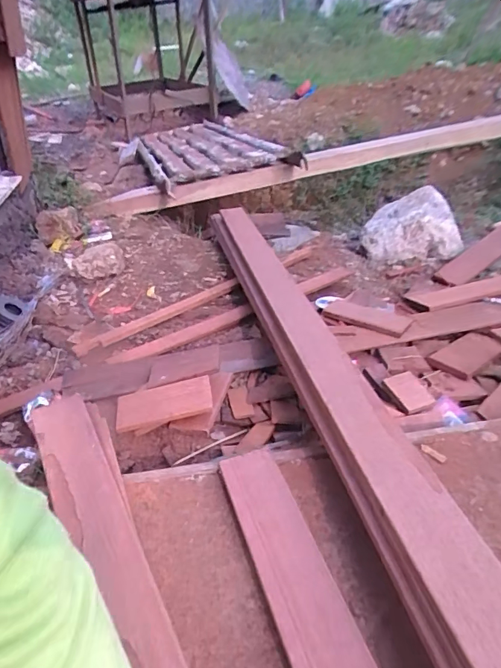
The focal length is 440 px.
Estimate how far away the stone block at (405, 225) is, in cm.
108.2
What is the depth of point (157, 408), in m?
0.660
